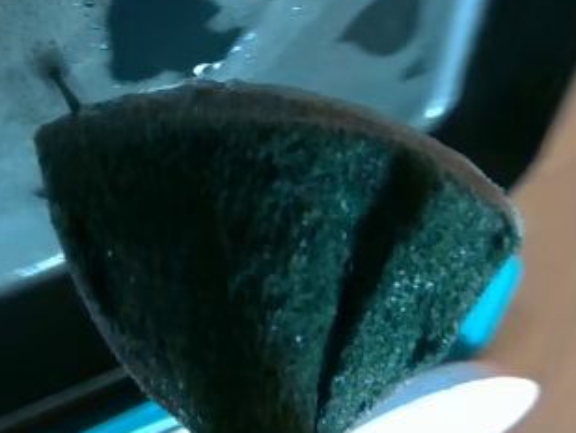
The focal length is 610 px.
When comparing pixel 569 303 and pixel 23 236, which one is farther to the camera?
pixel 569 303

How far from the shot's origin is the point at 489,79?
189 millimetres

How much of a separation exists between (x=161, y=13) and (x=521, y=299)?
34.3cm

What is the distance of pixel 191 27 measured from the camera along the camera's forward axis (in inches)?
5.54

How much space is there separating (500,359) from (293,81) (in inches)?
15.23

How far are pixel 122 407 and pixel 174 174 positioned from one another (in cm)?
19.1

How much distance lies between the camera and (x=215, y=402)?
0.068 metres

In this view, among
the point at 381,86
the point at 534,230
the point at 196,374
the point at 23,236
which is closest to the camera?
the point at 196,374

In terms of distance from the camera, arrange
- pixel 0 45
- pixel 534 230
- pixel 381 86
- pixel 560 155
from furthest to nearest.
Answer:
pixel 534 230 > pixel 560 155 > pixel 381 86 > pixel 0 45

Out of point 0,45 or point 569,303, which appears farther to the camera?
point 569,303

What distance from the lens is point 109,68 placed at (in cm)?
13.8

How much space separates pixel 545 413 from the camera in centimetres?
74.8

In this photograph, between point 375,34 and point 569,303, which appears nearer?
point 375,34

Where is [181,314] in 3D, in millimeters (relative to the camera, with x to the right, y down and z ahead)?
(-12, 11, 70)

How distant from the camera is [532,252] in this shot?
1.169 feet

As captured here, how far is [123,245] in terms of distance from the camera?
2.86 inches

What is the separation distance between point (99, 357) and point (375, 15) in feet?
0.389

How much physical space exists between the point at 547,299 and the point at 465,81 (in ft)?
0.939

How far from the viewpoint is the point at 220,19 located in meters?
0.143

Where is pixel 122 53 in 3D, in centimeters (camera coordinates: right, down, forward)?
(-3.8, -3.7, 13.7)

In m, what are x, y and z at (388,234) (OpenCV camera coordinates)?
(0.012, 0.002, 0.074)

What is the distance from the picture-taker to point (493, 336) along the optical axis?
1.428ft
